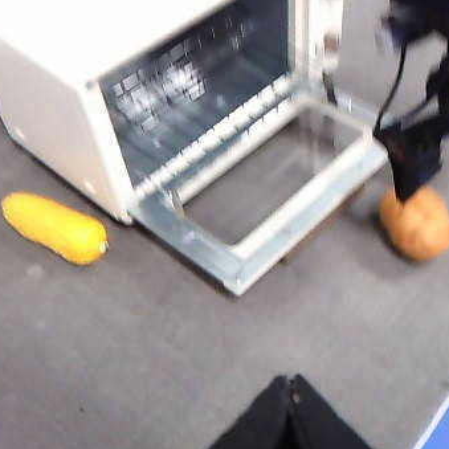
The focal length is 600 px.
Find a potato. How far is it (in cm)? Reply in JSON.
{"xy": [416, 223], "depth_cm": 60.3}
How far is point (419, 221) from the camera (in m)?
0.603
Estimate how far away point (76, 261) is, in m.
0.615
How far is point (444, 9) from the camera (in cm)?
43.2
